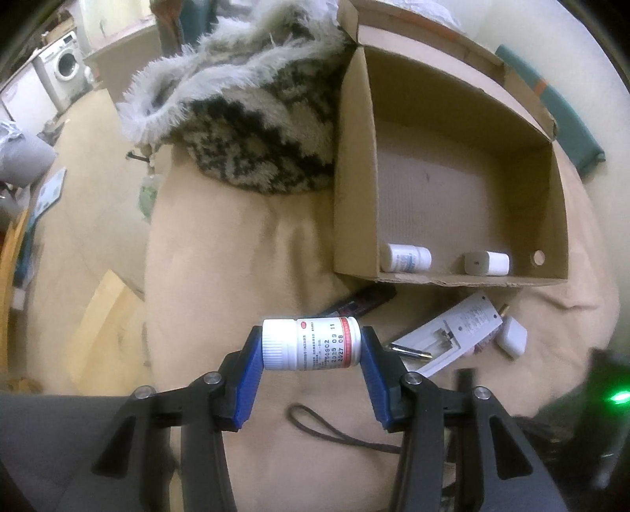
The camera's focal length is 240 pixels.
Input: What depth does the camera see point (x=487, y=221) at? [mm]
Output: 257 mm
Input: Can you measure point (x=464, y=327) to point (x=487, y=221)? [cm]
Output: 16 cm
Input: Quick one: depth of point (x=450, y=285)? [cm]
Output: 14 cm
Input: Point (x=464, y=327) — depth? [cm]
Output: 19 cm
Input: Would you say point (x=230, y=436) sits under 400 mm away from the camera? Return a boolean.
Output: True
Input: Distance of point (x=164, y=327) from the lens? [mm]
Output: 186 mm
